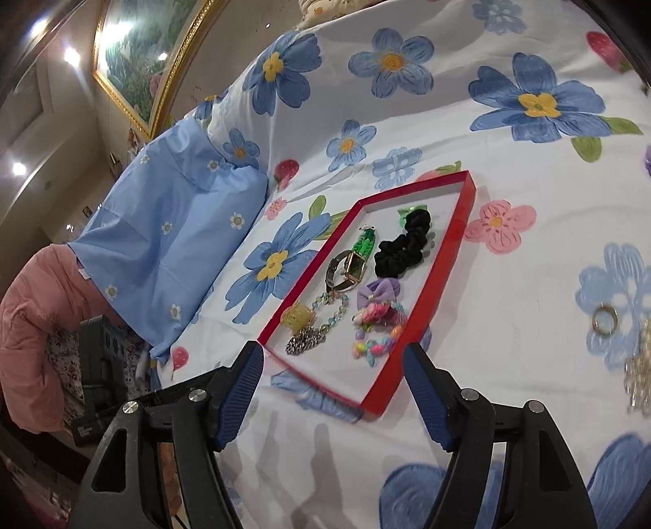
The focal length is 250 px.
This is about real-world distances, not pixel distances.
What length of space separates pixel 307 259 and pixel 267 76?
19.64 inches

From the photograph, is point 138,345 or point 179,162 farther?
point 179,162

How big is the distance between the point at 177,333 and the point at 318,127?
64.6 cm

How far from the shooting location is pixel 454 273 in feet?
0.703

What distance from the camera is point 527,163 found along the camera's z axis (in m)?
0.213

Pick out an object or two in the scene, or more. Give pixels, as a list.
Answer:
- ring (605, 320)

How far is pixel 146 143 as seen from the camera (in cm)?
125.8

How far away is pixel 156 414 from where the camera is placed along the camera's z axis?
65 millimetres

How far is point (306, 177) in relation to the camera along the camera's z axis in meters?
0.619

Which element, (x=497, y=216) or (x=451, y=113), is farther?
(x=451, y=113)

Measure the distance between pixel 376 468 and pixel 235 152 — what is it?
899mm

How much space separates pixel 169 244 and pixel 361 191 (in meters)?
0.653

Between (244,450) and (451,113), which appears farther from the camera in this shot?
(451,113)

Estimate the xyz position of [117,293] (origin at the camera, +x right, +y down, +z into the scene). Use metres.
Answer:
(-0.662, 0.043, 0.569)

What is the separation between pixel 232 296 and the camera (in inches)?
20.78

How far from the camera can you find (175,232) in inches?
28.71

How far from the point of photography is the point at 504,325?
150 mm

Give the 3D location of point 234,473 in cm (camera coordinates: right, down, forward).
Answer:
(-8.4, 17.0, 15.9)
